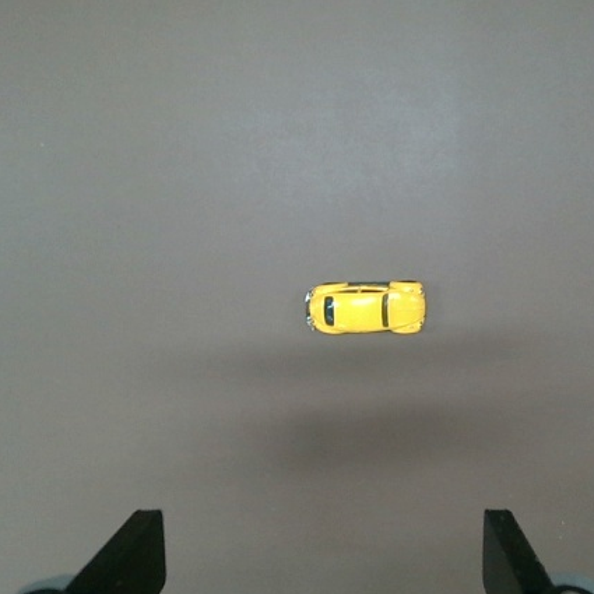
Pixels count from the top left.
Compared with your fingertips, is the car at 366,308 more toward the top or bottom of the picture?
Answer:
The car at 366,308 is nearer the top of the picture than the fingertips.
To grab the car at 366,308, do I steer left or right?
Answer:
The car at 366,308? right.
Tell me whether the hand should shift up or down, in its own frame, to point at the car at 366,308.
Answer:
Go up.
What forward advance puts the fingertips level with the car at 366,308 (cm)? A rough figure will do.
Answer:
Roughly 32 cm ahead of the tips.
